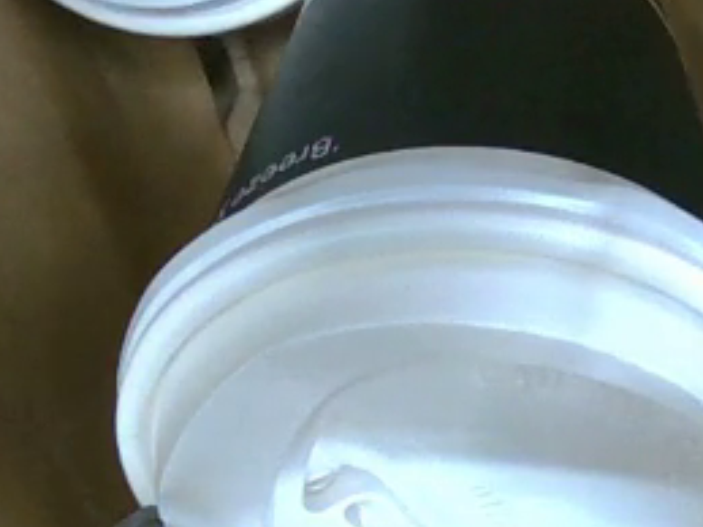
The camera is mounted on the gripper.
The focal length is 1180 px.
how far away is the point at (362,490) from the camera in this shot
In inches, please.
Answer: 5.2 inches
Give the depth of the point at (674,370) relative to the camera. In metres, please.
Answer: 0.120 metres
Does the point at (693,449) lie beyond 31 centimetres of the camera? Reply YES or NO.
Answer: NO
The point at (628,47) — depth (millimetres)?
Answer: 167 millimetres
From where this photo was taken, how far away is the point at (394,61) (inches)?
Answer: 6.1 inches
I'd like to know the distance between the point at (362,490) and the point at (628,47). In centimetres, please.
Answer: 7.6 centimetres
